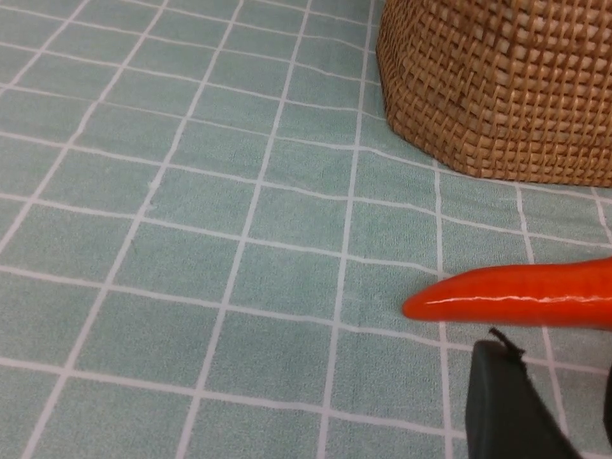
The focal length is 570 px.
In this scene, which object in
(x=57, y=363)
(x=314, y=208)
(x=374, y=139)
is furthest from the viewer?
(x=374, y=139)

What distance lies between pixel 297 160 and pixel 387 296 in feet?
0.32

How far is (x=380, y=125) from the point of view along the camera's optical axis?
0.34 meters

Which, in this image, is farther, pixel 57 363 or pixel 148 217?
pixel 148 217

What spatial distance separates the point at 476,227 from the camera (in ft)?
0.96

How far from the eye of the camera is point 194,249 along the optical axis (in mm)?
257

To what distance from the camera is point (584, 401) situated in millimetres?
227

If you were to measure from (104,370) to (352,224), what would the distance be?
0.13 meters

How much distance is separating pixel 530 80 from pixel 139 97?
209mm

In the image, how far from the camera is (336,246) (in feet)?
0.89

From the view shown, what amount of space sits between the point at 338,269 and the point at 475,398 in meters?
0.15

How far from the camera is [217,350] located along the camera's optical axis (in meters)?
0.22

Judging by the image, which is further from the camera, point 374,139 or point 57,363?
point 374,139

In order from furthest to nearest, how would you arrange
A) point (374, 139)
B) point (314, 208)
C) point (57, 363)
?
point (374, 139), point (314, 208), point (57, 363)

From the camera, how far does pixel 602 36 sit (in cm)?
26.6

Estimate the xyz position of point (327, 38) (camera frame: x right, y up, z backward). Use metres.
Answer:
(0.016, 0.135, -0.410)

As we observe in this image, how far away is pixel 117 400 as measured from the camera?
204 millimetres

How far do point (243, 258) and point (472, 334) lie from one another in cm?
10.6

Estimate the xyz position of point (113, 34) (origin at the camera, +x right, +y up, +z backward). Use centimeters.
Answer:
(-12.0, 12.1, -37.0)

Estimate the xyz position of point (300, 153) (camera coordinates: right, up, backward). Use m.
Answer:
(-0.003, 0.041, -0.315)

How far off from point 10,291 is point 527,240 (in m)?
0.24

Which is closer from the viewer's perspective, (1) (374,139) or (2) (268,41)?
(1) (374,139)

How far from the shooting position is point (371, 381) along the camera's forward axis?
0.729 feet
